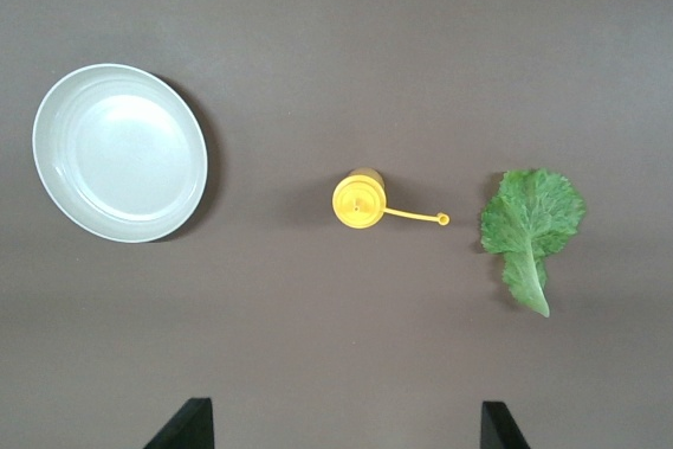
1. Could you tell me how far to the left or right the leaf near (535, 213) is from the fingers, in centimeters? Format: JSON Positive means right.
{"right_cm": 19.2}
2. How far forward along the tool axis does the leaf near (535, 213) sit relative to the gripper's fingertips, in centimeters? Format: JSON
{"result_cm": 37.1}
